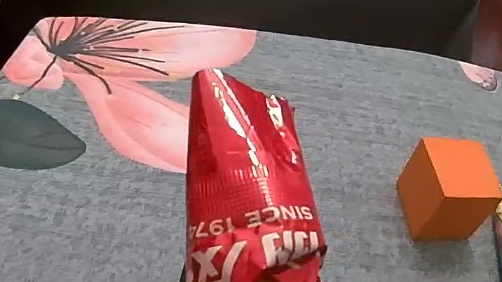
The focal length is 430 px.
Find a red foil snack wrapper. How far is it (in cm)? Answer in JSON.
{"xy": [249, 226], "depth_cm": 7.5}
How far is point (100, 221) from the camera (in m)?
0.177
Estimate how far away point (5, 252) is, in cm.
15.9
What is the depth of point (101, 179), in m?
0.192
